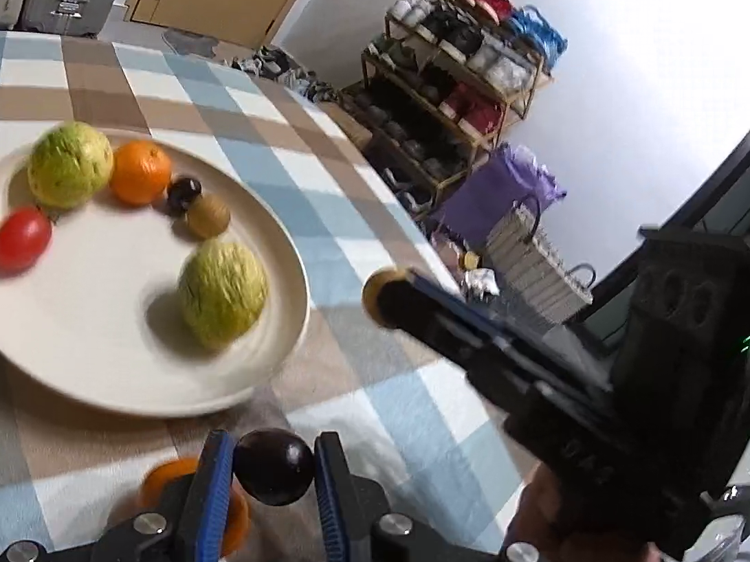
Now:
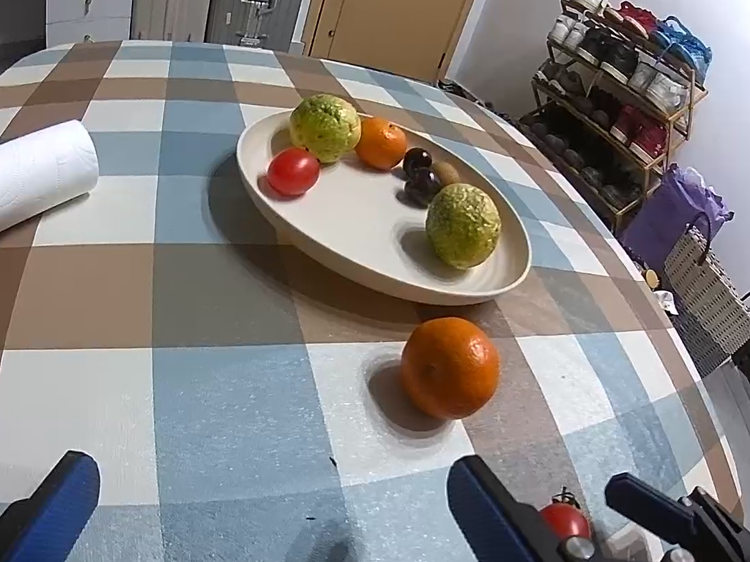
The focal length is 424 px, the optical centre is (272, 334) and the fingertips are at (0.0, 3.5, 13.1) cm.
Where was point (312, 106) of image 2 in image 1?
[51, 144]
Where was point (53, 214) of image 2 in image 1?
out of view
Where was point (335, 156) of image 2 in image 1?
[79, 201]
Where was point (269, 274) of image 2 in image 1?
out of view
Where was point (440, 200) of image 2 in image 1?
[190, 268]
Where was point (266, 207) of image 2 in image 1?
out of view
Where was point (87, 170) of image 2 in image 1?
out of view
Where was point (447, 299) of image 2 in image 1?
[187, 412]
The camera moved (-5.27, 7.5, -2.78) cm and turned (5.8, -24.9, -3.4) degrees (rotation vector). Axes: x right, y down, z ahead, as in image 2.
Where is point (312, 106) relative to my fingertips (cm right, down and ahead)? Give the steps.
Match in image 1: (51, 144)
Lens distortion: significant, but it mostly cancels in the depth
Without the rotation = (51, 144) rotated by (-5.8, 24.9, 3.4) degrees = (265, 205)
Parallax in y = 205 - 106 = 99 px
Pixels from centre = 205 - 334 = -129 px
Depth = (focal length × move down - pixels from centre × move ahead) / parallax = (424 × 7.5 - (-129) × (-2.78)) / 99 = (3180 - 358.62) / 99 = 2821.38 / 99 = 28.5 cm
Right of the camera ≈ 3.0 cm
Down from the camera ≈ -17.2 cm
From the fingertips = (right, down, depth) - fingertips = (3.0, -17.2, 28.5) - (0.0, 3.5, 13.1) = (3.0, -20.7, 15.4) cm
Would closing now pinch that exact spot? no
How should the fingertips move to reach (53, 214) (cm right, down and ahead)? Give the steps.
Match in image 1: out of view, so can't triangulate
Estimated depth ≈ 23.3 cm
Right of the camera ≈ -13.8 cm
Down from the camera ≈ -7.5 cm
From the fingertips = (right, down, depth) - fingertips = (-13.8, -7.5, 23.3) - (0.0, 3.5, 13.1) = (-13.8, -11.0, 10.2) cm
Would closing now pinch that exact spot? no
